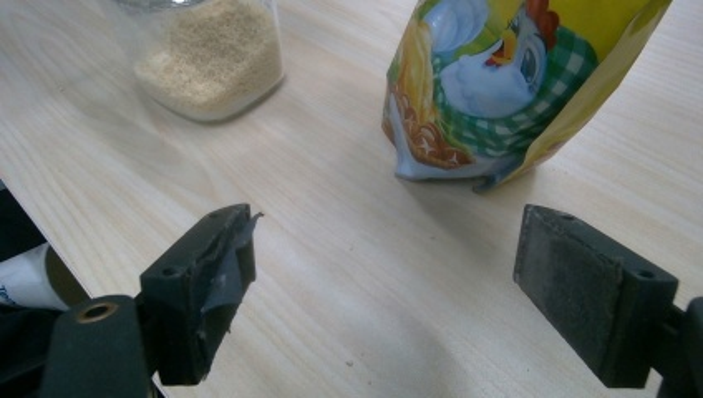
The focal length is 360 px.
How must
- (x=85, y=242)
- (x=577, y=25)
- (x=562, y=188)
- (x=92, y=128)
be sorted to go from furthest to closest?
1. (x=92, y=128)
2. (x=562, y=188)
3. (x=85, y=242)
4. (x=577, y=25)

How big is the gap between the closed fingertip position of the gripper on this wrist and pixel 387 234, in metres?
0.050

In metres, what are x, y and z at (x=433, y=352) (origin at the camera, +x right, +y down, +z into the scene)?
(0.030, 0.056, 0.131)

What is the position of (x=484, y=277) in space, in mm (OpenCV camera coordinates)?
(56, 33, 149)

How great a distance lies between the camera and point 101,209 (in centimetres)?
16.8

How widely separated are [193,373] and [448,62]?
5.01 inches

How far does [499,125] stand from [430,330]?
79 millimetres

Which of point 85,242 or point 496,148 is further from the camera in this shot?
point 85,242

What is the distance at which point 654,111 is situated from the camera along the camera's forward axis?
216 millimetres

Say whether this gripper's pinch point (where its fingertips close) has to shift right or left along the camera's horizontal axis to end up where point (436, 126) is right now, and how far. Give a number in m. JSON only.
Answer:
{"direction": "right", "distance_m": 0.025}

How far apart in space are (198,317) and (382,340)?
8.6cm

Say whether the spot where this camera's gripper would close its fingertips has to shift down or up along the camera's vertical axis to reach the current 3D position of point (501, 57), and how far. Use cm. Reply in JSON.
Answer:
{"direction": "up", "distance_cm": 5.3}

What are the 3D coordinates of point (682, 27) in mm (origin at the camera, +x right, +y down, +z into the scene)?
(254, -132, 276)

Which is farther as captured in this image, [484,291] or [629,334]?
[484,291]

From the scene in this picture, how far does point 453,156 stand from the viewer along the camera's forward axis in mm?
145

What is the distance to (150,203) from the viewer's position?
0.170 meters

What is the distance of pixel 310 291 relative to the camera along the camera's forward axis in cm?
14.5

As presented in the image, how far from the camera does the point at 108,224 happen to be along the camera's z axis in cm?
16.3

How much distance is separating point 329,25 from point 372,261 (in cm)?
19.6

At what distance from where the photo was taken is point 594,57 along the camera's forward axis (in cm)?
9.1

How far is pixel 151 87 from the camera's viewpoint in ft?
0.654

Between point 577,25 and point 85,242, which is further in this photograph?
point 85,242

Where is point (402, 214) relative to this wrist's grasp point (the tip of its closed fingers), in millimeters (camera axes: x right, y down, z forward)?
(15, 1, 55)

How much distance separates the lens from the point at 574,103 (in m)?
0.104

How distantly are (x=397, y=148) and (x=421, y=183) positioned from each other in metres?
0.022

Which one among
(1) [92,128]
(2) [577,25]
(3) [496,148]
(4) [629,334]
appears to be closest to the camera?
(4) [629,334]
